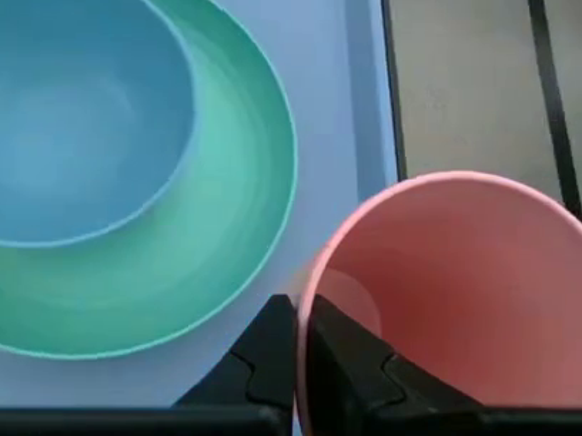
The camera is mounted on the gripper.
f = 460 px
[request] Along the camera's viewing axis, how much farther is pixel <248, 50> than pixel <468, 267>? A rough figure will do. Write numbers in words.
[reply] One hundred seventy-one millimetres.
[request] Looking at this photo, what's the depth of pixel <82, 327>? A rough figure will do. Write numbers in words.
[reply] Two hundred fifty millimetres.
[request] What's the camera's distance to pixel <564, 421>? A rough figure will do. Write numbers in words.
[reply] Thirty-six millimetres.
